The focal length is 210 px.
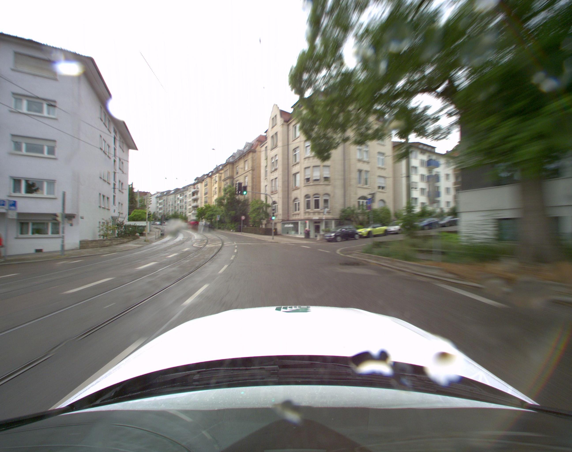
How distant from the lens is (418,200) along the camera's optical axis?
38157 mm

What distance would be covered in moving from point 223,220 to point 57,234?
33951mm

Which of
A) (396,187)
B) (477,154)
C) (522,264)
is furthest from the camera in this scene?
(396,187)

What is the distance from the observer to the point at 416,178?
124 feet

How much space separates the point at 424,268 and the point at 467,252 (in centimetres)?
125

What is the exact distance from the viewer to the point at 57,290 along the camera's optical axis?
18.8 ft

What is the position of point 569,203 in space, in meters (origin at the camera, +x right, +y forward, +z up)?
(12.55, 9.63, 0.93)

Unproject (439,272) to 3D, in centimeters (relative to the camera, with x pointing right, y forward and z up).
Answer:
(435, 624, -139)

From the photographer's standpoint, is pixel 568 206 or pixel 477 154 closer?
pixel 477 154

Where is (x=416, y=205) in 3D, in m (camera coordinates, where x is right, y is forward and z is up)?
(22.68, 38.35, 3.40)

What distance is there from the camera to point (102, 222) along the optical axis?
2174 cm

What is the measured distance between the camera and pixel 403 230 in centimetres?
1579

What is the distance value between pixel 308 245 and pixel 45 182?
19.7 metres

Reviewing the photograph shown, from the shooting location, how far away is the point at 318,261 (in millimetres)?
9530

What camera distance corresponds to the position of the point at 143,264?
31.9 ft

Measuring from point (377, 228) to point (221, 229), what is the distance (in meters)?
39.6

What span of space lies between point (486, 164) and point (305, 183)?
2427 centimetres

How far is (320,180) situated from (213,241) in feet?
49.8

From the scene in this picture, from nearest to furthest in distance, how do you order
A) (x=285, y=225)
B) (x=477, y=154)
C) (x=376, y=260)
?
(x=477, y=154) → (x=376, y=260) → (x=285, y=225)

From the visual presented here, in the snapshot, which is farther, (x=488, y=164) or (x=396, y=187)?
(x=396, y=187)

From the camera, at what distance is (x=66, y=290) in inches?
228

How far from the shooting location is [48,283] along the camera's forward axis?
6546mm

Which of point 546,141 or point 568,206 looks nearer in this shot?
point 546,141
